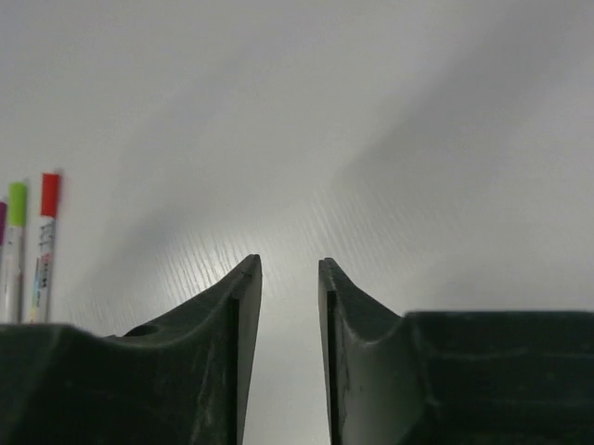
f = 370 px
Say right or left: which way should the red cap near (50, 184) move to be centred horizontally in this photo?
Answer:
right
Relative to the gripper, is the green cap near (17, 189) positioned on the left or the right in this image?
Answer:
left
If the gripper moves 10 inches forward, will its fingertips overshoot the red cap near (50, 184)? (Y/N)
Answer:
Y
